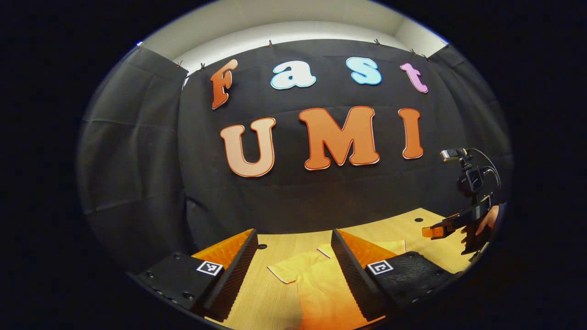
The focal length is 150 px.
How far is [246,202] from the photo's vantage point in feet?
2.42

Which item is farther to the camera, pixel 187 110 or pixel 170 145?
pixel 187 110

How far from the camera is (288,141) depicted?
2.237 feet

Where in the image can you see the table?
(275, 293)

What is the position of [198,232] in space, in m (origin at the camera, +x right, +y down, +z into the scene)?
(-0.553, 0.432, 0.647)

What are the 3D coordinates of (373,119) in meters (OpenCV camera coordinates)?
(0.397, -0.268, 0.605)

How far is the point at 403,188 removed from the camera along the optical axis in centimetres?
62.9

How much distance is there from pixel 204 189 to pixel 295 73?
87.4 centimetres

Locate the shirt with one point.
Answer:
(316, 279)

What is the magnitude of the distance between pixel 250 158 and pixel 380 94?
791 mm

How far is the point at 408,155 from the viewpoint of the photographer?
1.939 ft

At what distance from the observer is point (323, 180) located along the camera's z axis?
0.68 meters

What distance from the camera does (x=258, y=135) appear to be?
69.5 centimetres

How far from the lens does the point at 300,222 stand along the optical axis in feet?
2.36

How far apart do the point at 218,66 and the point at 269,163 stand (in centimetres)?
90.5

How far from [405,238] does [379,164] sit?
0.43m

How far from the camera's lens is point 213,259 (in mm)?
77
